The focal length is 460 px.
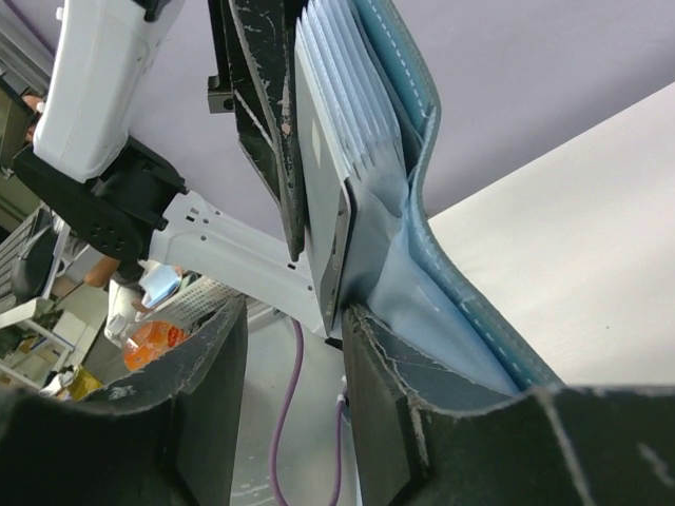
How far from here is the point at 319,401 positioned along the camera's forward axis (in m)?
0.604

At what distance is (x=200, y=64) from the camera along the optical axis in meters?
0.614

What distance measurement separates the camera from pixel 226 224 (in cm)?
42.7

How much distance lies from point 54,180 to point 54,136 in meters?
0.038

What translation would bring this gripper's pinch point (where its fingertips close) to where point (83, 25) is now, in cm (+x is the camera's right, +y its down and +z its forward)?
(-14.1, -15.7, 11.8)

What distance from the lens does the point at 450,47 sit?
0.607 m

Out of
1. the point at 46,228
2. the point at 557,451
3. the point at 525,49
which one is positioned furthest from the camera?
the point at 525,49

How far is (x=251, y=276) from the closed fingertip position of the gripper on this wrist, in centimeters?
28.2

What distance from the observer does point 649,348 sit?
1.329 ft

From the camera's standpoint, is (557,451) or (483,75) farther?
(483,75)

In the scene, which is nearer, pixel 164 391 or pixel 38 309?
pixel 164 391

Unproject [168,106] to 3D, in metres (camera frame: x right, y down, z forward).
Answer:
(-0.251, -0.216, 0.655)

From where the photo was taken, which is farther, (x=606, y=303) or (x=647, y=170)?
(x=647, y=170)

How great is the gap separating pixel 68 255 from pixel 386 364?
2.272 feet

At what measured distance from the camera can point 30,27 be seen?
0.589 meters

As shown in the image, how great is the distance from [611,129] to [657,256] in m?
0.224

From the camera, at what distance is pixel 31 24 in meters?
0.587

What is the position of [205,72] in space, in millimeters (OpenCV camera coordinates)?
(-185, -252, 621)

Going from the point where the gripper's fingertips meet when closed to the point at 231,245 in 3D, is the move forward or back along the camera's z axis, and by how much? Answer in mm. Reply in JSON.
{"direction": "forward", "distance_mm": 270}

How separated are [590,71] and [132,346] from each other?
0.780 metres

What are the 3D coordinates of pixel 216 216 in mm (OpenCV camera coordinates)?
(-116, -35, 427)

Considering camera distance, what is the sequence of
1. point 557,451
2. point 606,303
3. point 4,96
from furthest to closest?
point 4,96 > point 606,303 > point 557,451

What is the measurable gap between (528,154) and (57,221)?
671 mm

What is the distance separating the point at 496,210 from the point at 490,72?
0.184 metres

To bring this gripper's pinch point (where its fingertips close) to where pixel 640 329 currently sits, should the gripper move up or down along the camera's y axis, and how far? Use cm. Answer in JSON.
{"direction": "down", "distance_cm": 5.0}

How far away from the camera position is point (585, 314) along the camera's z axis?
45.9cm

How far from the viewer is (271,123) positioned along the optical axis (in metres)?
0.156
